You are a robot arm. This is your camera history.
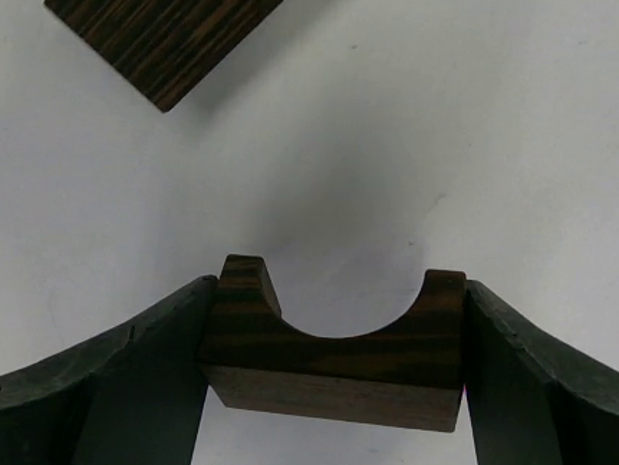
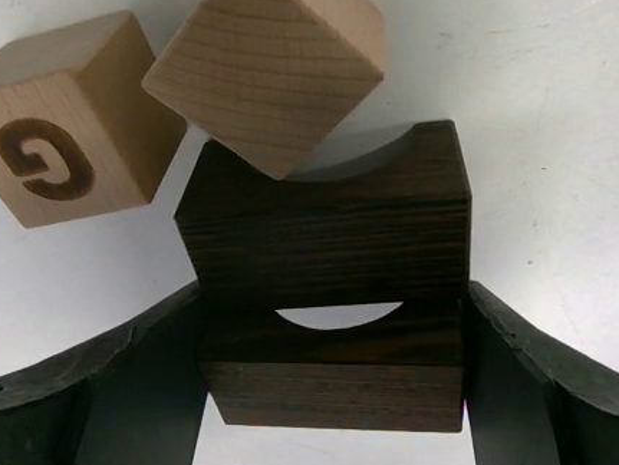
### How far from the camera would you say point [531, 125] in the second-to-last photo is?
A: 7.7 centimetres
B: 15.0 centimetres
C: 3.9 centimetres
B

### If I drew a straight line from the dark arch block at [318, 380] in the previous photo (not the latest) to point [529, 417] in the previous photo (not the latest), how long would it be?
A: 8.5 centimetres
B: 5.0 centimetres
B

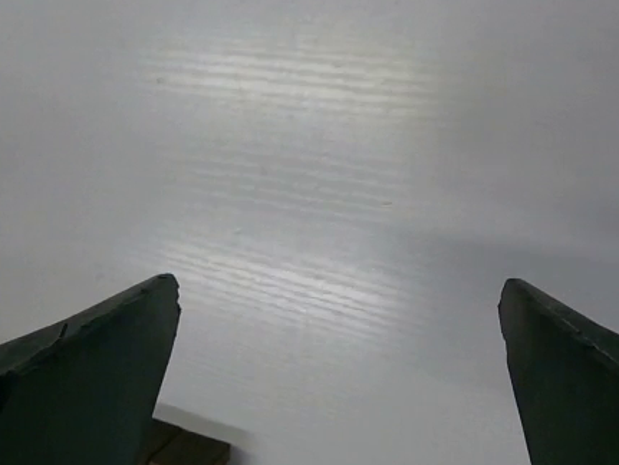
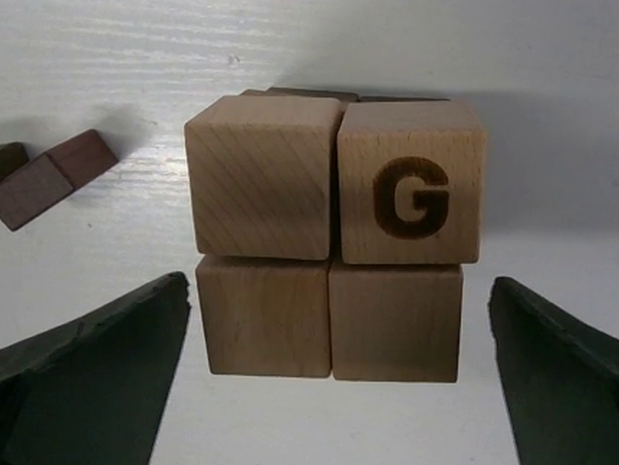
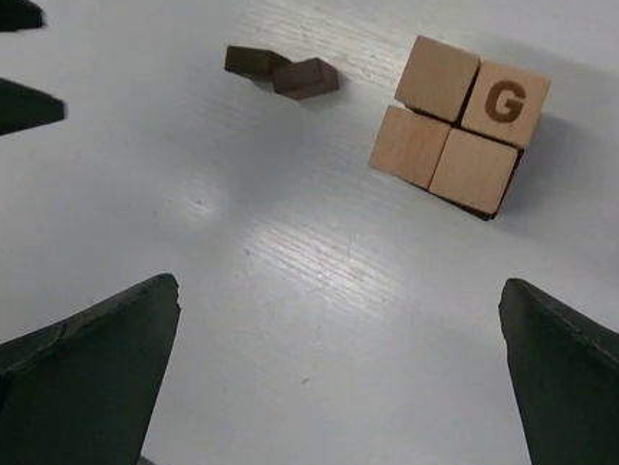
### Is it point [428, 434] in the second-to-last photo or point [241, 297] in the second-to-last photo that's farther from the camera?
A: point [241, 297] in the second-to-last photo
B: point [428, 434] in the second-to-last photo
B

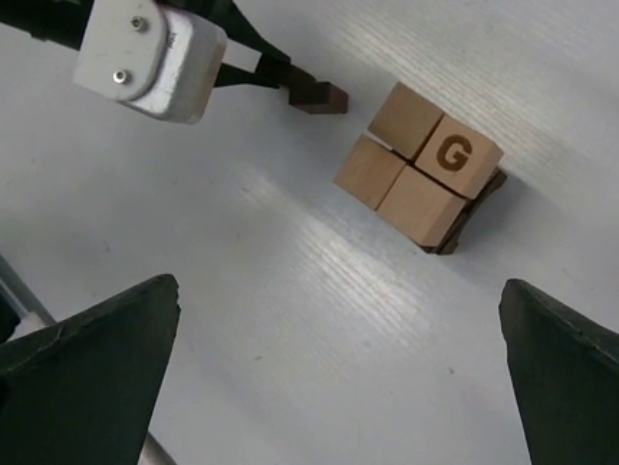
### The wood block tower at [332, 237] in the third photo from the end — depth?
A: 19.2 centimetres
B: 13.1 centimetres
B

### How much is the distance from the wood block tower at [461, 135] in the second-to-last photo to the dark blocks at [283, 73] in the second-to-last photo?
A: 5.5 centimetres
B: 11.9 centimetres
B

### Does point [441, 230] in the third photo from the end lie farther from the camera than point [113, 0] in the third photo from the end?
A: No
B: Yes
A

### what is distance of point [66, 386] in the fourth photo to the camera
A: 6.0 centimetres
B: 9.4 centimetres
B

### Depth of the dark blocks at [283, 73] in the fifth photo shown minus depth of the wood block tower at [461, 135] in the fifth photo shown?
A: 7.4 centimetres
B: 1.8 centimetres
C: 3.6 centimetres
A

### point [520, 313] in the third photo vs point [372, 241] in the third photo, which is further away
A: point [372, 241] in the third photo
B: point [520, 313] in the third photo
A

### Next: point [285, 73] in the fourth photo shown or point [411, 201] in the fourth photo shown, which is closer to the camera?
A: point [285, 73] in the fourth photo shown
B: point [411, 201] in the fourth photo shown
B

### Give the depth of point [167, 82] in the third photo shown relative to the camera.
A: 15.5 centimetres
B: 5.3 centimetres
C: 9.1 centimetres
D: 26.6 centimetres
D

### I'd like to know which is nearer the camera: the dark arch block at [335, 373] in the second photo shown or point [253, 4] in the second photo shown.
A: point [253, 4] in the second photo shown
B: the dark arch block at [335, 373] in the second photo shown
A

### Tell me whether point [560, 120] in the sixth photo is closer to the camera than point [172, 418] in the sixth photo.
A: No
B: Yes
B

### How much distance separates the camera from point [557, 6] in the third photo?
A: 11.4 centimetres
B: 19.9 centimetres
B

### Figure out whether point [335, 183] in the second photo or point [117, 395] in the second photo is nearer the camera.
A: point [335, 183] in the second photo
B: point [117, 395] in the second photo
B

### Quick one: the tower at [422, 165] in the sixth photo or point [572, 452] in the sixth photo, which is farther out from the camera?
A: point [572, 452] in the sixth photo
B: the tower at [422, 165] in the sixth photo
B

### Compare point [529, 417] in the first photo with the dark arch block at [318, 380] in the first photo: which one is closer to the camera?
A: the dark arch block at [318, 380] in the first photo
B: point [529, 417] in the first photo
B

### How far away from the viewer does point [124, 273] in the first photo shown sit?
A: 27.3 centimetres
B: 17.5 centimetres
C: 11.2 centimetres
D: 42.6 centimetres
B

